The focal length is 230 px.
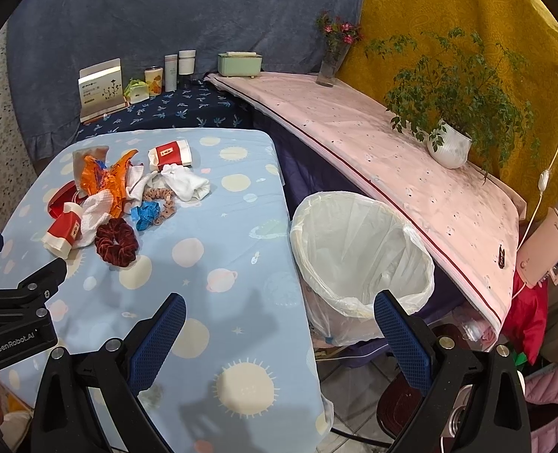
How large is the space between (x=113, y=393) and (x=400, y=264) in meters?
0.457

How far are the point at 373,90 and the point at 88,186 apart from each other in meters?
1.294

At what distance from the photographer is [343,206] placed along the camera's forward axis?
0.441 meters

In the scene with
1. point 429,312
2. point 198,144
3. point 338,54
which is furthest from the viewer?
point 338,54

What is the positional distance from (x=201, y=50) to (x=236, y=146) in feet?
2.600

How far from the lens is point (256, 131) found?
596 mm

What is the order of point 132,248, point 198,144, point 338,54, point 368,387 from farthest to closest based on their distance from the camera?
point 338,54 > point 368,387 > point 198,144 > point 132,248

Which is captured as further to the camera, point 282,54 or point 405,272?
point 282,54

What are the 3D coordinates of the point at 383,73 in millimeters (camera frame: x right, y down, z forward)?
(522, -776, 897)

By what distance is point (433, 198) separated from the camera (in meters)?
0.455

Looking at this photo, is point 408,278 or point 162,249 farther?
point 408,278

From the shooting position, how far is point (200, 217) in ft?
1.160

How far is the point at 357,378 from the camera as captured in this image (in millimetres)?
837

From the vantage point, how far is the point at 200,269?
0.293 metres

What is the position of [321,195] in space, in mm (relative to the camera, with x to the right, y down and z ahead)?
(76, -55, 408)

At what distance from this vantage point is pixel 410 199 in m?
0.428

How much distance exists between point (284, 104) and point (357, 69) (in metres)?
0.737

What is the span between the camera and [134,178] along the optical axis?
0.339 metres

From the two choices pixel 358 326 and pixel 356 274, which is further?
pixel 356 274

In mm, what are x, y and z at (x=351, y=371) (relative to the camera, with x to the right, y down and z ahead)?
(327, 653, 860)

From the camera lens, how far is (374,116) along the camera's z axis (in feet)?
2.652

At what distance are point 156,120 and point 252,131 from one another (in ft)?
1.254

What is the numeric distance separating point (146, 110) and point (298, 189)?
69.9 centimetres
